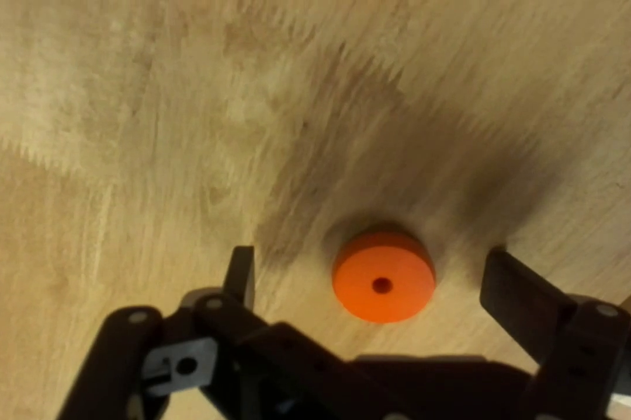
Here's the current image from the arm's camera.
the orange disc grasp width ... 0.036 m.
